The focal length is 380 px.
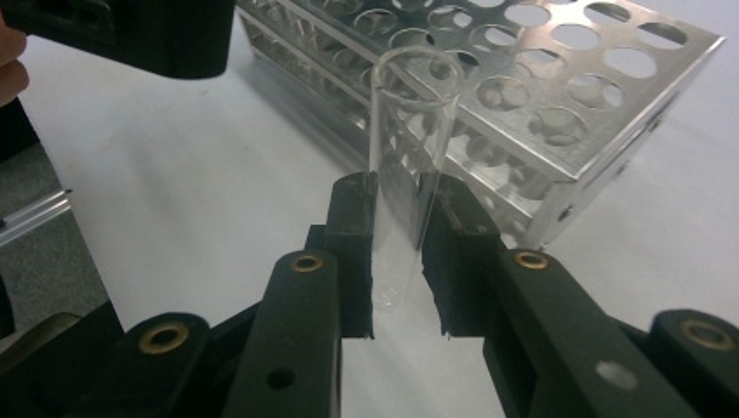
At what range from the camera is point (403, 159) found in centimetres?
7.4

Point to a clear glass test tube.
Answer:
(410, 166)

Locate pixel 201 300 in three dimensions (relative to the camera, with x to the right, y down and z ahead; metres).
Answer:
(-0.079, 0.043, 0.180)

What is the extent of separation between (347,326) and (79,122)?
27.6 cm

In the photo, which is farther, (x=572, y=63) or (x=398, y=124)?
(x=572, y=63)

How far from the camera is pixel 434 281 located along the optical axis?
91 mm

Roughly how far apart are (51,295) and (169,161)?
0.976 m

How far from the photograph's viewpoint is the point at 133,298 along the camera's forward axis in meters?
0.183

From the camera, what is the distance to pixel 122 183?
22.5 centimetres

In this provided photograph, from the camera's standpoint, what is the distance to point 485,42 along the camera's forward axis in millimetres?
153

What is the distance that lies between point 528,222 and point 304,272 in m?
0.102

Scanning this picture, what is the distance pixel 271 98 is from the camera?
25.4 centimetres

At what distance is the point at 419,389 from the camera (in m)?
0.151

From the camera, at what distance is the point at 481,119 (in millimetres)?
131

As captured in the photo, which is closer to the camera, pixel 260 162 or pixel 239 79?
pixel 260 162

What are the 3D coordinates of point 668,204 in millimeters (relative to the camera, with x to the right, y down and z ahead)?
(151, -3, 188)

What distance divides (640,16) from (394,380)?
18.0 cm

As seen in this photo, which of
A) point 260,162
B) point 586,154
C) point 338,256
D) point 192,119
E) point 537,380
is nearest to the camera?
point 537,380
